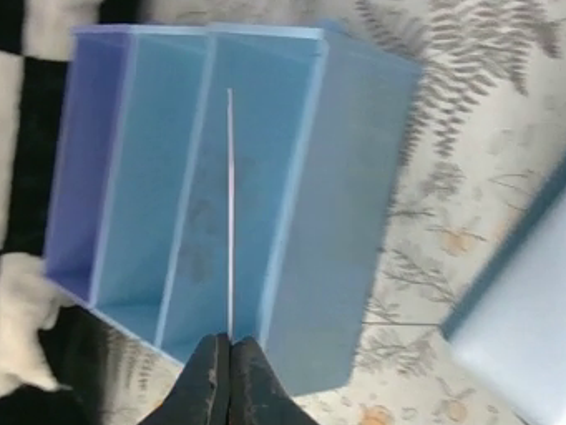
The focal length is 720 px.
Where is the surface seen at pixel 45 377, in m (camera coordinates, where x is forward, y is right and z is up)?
(0.471, -0.161, -0.112)

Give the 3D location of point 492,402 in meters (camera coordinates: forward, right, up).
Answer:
(0.313, 0.090, -0.083)

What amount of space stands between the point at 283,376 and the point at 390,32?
0.18 m

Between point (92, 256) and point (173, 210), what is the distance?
0.283 feet

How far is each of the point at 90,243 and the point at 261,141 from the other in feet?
0.56

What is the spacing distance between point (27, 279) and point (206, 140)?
0.20 metres

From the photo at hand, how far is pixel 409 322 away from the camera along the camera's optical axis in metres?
0.35

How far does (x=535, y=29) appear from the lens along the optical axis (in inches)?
12.30

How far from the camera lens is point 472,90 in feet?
1.09

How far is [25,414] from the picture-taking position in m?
0.49

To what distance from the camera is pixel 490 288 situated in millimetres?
287

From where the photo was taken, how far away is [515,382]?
28.7cm

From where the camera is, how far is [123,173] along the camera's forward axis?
41.5 centimetres

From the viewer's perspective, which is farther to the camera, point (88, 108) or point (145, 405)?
point (145, 405)

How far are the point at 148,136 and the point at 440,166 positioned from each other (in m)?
0.17

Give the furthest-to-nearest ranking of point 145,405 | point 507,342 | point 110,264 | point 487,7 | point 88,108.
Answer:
point 145,405 → point 88,108 → point 110,264 → point 487,7 → point 507,342

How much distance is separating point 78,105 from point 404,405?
279 mm

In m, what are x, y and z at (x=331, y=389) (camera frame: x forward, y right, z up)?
(0.380, 0.025, -0.094)

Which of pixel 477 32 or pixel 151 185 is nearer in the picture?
pixel 477 32

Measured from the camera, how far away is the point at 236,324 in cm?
39.7

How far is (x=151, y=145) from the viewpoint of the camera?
0.42m

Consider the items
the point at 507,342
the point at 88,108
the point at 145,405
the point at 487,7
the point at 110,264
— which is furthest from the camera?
the point at 145,405

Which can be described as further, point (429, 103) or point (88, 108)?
point (88, 108)
